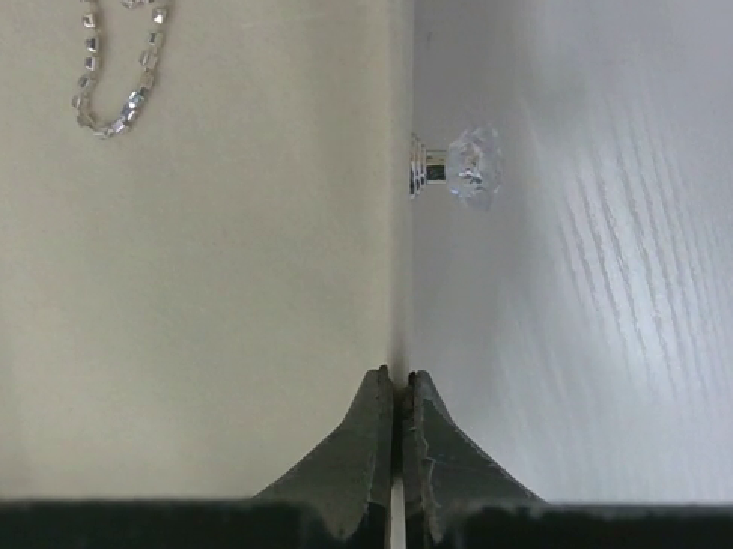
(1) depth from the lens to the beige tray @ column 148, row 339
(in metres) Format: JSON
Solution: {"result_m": 0.173}
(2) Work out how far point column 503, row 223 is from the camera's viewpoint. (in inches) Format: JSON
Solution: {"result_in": 7.2}
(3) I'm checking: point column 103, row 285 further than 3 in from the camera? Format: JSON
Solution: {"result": true}
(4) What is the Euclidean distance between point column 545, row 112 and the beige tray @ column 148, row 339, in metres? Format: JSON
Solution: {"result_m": 0.122}
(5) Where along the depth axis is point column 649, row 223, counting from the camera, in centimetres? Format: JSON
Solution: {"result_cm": 17.5}
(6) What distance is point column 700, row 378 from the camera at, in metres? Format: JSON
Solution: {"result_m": 0.180}
